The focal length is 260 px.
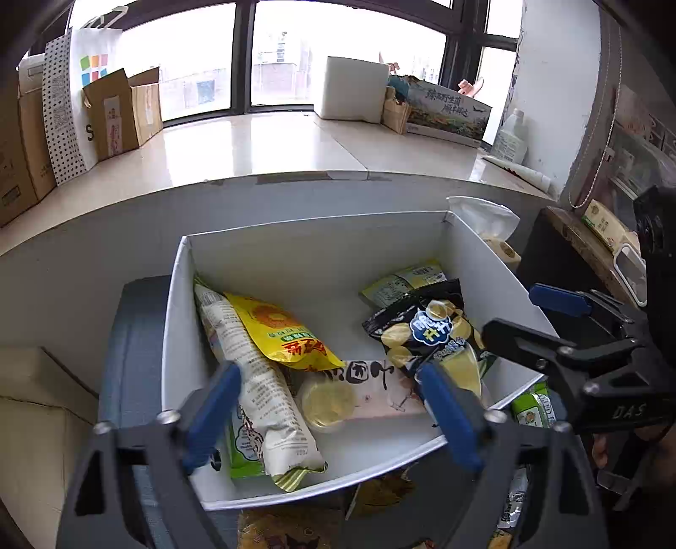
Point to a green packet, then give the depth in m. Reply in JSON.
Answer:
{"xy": [532, 410], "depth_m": 0.215}

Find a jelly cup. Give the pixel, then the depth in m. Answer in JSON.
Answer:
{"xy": [325, 403], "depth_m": 0.210}

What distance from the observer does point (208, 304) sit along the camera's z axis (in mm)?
207

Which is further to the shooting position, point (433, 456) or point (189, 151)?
point (189, 151)

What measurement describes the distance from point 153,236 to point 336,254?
0.796 feet

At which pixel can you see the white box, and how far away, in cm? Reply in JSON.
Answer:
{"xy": [317, 254], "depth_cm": 25.6}

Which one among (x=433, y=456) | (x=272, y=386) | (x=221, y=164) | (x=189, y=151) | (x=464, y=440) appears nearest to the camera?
(x=464, y=440)

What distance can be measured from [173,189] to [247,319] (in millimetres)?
188

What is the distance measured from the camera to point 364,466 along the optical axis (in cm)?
19.0

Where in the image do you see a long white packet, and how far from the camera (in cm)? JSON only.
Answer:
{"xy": [258, 380], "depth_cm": 16.9}

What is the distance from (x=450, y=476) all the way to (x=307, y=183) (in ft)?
1.183

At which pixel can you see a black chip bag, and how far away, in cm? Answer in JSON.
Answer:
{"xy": [427, 330], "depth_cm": 22.7}

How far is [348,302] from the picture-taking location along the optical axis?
1.029ft

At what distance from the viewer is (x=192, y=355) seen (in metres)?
0.173

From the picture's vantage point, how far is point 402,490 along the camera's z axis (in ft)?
0.463

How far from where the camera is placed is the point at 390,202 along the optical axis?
34.9 cm

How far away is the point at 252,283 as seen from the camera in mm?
254

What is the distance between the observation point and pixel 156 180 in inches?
10.36

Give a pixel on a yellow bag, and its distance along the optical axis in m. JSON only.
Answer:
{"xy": [283, 334], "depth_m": 0.211}

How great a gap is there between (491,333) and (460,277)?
0.178m

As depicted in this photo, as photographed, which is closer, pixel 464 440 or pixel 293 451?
pixel 464 440

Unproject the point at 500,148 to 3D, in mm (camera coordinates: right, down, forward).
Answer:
(464, -402, 532)

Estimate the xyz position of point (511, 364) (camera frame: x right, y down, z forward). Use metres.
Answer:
(0.185, 0.074, 0.217)
